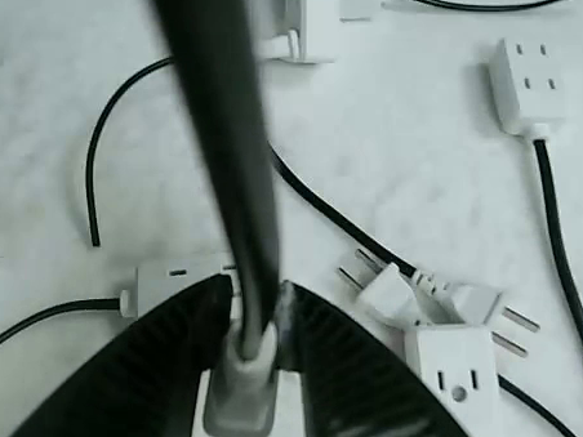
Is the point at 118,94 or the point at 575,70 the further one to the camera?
the point at 575,70

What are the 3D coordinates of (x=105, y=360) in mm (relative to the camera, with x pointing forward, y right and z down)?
(105, -34, 26)

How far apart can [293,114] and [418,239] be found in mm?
91

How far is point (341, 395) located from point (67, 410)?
44 millimetres

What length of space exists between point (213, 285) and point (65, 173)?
0.178 meters

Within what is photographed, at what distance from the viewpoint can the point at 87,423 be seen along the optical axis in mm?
88

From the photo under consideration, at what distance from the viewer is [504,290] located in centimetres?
25.4

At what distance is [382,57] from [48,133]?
180 millimetres

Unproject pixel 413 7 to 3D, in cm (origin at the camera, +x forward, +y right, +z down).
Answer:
(33.7, 7.0, -12.2)

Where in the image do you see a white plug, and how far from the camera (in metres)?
(241, 396), 0.123 metres

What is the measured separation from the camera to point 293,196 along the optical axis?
0.276m

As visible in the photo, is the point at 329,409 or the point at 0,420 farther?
the point at 0,420

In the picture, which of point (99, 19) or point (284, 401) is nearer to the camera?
point (284, 401)

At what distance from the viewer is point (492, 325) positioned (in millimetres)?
234

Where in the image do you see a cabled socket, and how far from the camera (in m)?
(528,79), 0.286 m

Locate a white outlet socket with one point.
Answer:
[458, 378]

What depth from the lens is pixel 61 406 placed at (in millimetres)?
91

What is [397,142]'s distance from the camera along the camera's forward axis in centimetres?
29.2

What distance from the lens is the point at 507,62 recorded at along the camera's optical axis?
11.47 inches

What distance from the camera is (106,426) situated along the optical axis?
0.289 ft
